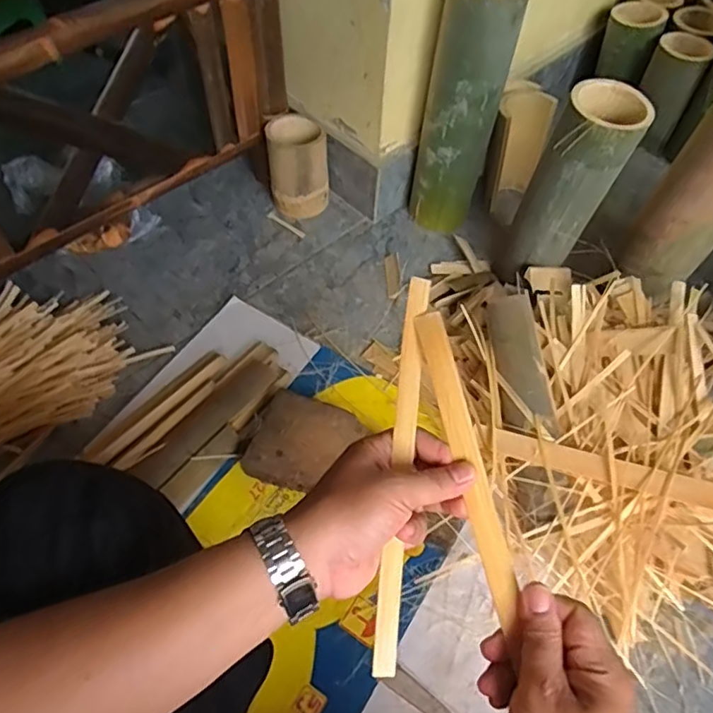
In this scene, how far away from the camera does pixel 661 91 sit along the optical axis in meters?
0.94

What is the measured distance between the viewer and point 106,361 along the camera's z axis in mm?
691

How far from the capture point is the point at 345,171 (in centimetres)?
86.2

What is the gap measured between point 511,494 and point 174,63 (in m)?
0.95

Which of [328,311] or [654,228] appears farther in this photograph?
[328,311]

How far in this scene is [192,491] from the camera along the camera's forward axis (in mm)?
615

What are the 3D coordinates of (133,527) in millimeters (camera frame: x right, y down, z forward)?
(-154, 118, 386)

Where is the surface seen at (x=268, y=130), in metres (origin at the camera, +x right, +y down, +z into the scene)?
(-0.124, -0.319, 0.797)

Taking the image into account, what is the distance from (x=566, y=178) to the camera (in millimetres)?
626

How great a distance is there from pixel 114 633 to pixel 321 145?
0.67 m

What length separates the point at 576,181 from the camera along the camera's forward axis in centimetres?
62.4

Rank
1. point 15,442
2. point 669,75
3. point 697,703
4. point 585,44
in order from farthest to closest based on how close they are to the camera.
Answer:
1. point 585,44
2. point 669,75
3. point 15,442
4. point 697,703

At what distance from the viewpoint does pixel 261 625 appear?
0.34m

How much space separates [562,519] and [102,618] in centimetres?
43.8

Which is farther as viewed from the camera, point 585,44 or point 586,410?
point 585,44

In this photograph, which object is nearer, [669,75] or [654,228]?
[654,228]

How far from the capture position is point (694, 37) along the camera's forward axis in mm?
923

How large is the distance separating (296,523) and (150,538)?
0.424 feet

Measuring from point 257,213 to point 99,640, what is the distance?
0.68 metres

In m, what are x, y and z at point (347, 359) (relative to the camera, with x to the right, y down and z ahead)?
(-0.012, 0.004, 0.726)

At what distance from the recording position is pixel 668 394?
60.2cm

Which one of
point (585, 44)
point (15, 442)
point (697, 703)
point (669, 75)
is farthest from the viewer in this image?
point (585, 44)

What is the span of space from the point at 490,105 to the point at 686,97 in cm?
41.2
